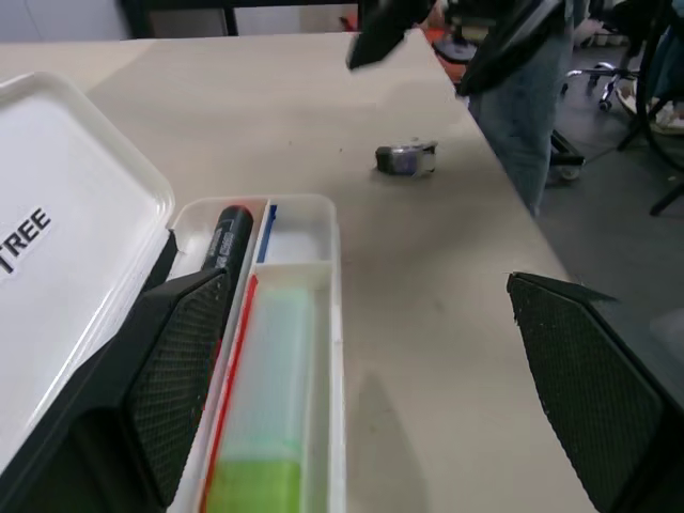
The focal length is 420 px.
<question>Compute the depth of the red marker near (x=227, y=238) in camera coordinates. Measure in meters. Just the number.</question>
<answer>0.209</answer>
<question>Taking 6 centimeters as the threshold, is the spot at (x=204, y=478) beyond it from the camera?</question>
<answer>yes</answer>
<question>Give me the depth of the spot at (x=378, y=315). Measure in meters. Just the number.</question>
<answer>0.189</answer>
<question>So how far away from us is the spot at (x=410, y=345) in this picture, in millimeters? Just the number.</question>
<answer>175</answer>
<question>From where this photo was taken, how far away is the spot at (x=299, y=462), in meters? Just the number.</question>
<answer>0.129</answer>
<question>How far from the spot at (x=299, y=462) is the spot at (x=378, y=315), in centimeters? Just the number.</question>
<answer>7.7</answer>
